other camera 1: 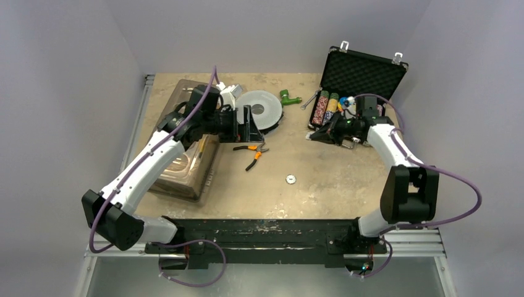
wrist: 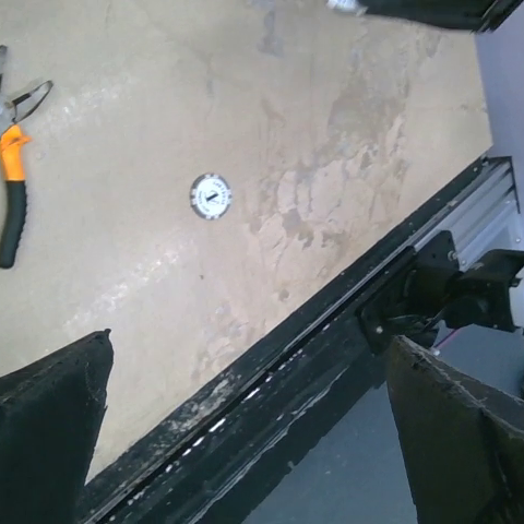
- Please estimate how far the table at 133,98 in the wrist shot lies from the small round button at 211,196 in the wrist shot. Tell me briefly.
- approx 10.1 centimeters
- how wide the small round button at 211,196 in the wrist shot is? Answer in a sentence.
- I'd say 4.0 centimeters.
